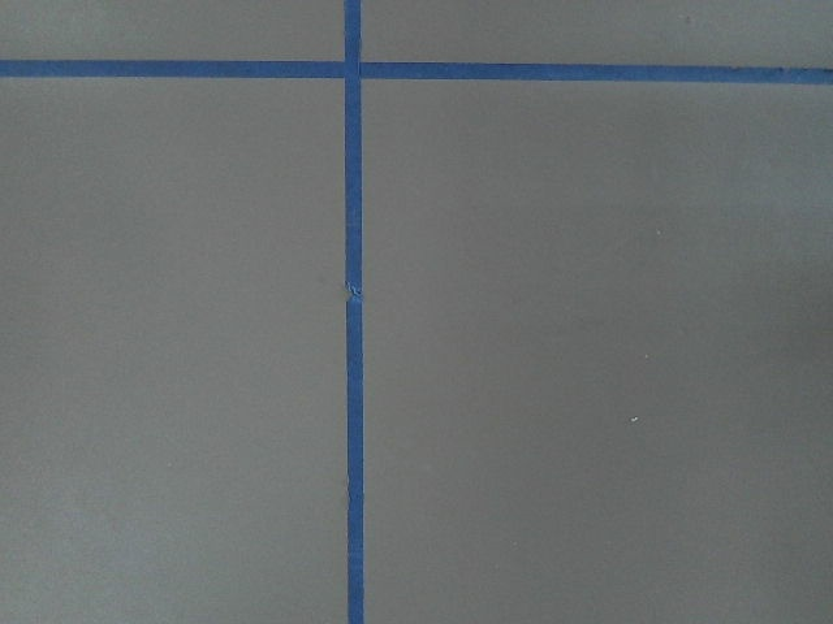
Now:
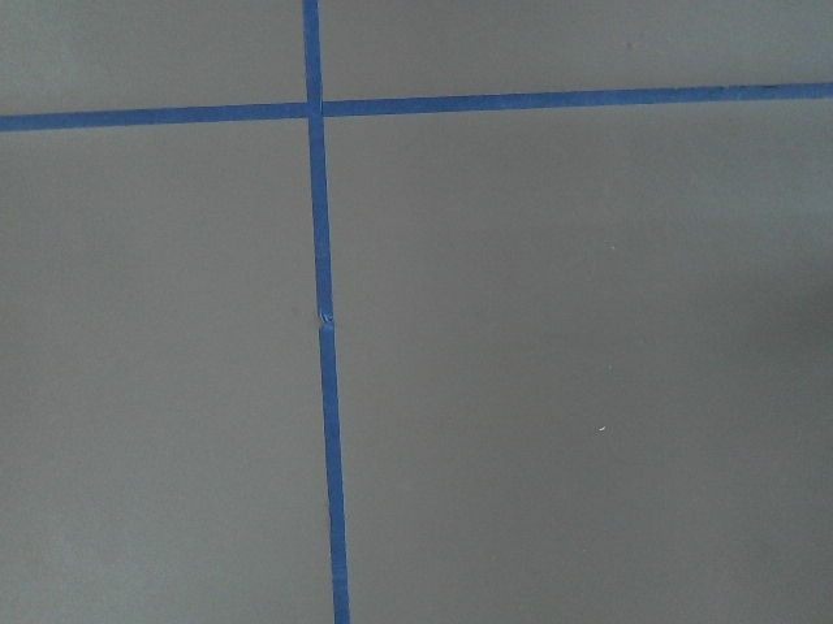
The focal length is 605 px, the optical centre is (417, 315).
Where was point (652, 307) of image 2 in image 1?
[694, 296]
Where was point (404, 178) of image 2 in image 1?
[443, 147]
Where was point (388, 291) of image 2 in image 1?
[420, 266]
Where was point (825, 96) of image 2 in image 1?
out of view
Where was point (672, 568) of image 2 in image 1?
[696, 565]
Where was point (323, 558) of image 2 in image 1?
[339, 536]
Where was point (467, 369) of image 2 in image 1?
[498, 351]
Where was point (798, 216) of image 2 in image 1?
out of view
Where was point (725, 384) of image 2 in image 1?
[764, 380]
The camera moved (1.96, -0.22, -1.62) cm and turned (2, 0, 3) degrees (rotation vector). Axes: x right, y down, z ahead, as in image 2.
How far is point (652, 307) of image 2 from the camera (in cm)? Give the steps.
Match in image 1: (694, 296)
Lens distortion: small
With the camera's turn undone = (694, 296) rotated by (-2, 0, -3) degrees = (693, 303)
Parallax in x = 693 - 652 = 41 px
Pixels from centre = 693 - 417 = 276 px
Depth = (focal length * move right - pixels from centre * move ahead) / parallax = (605 * 1.96 - 276 * (-1.62)) / 41 = (1185.8 - (-447.12)) / 41 = 1632.92 / 41 = 39.8 cm
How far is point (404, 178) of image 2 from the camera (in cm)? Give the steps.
Match in image 1: (443, 147)
Lens distortion: small
With the camera's turn undone = (443, 147) rotated by (-2, 0, -3) degrees = (435, 168)
Parallax in x = 435 - 404 = 31 px
Pixels from centre = 435 - 417 = 18 px
Depth = (focal length * move right - pixels from centre * move ahead) / parallax = (605 * 1.96 - 18 * (-1.62)) / 31 = (1185.8 - (-29.16)) / 31 = 1214.96 / 31 = 39.2 cm
